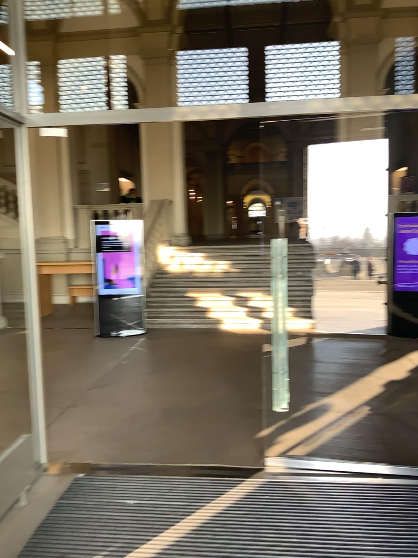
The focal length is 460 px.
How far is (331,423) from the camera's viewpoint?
3742mm

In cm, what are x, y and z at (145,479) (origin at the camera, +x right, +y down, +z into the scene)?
(-40, 132, 296)

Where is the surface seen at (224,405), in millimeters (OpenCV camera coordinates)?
(147, 1201, 4199)

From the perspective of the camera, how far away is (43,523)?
2535 mm

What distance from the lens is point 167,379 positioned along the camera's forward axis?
16.3ft

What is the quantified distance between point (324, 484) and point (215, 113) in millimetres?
2411

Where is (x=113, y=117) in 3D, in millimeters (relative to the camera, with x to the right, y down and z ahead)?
(-611, -998, 2979)

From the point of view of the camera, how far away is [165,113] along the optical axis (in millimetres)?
2990

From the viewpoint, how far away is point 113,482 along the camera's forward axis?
294 centimetres

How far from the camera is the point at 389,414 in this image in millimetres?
3875

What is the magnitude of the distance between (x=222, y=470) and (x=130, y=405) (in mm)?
1422

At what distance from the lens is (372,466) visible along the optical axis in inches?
119

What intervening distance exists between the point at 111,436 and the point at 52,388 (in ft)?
4.40

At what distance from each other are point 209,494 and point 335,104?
96.0 inches

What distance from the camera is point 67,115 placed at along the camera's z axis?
294 cm

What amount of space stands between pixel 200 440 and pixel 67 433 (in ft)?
3.46

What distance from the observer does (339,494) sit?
2.74 meters
